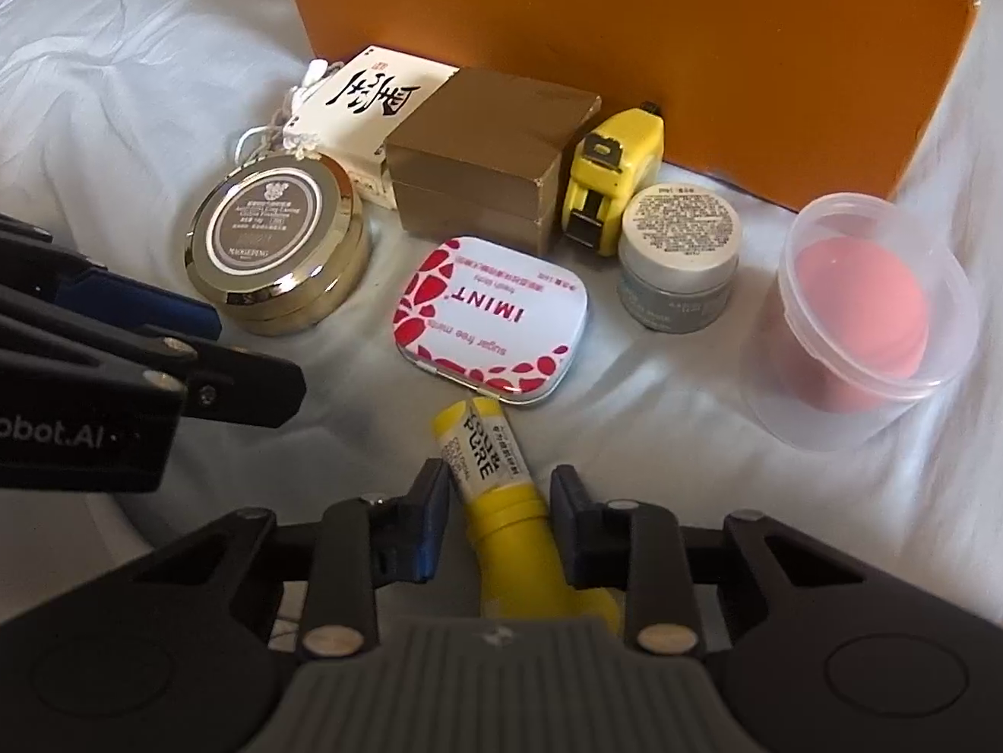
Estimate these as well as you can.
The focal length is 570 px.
Would a small pan to the right move the round tin at (x=276, y=241) closer to the edge of the picture?

Yes.

If one arm comes in from the left edge of the photo and another from the right, which arm is farther from the round tin at (x=276, y=241), right or left?

Right.

